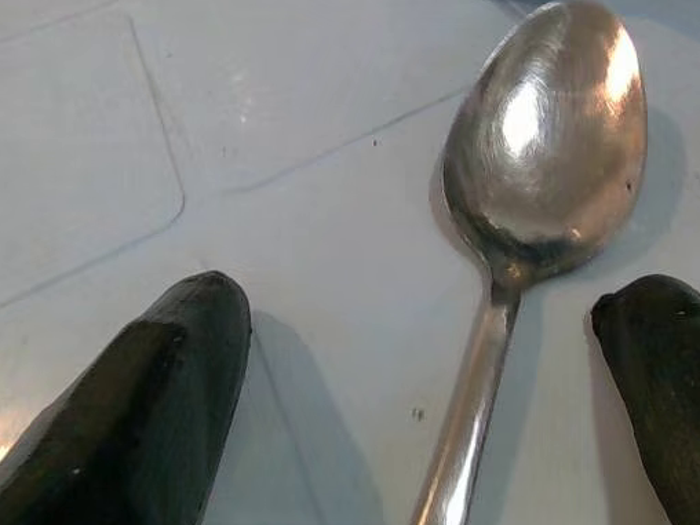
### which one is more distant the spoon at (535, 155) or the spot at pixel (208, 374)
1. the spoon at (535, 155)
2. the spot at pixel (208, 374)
1

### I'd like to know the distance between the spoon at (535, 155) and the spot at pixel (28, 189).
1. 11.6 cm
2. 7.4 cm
1

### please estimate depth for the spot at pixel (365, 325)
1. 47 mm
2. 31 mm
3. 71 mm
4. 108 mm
4

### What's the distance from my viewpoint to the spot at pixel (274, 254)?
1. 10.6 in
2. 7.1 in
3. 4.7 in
3

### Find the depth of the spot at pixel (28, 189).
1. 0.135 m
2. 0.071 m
1

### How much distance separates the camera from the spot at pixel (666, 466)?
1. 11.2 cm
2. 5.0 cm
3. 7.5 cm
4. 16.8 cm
3

